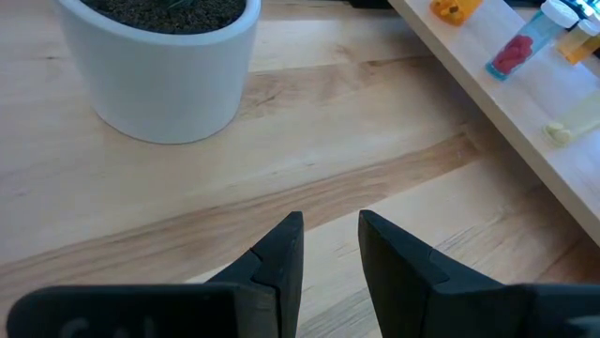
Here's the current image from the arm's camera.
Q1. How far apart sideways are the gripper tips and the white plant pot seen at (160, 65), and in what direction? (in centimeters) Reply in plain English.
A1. In the left-right direction, the white plant pot seen at (160, 65) is displaced from the claw by 7.1 centimeters to the left.

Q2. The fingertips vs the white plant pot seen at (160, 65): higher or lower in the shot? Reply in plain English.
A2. In the shot, the fingertips appear lower than the white plant pot seen at (160, 65).

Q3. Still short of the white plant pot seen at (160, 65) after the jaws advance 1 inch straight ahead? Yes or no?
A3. yes

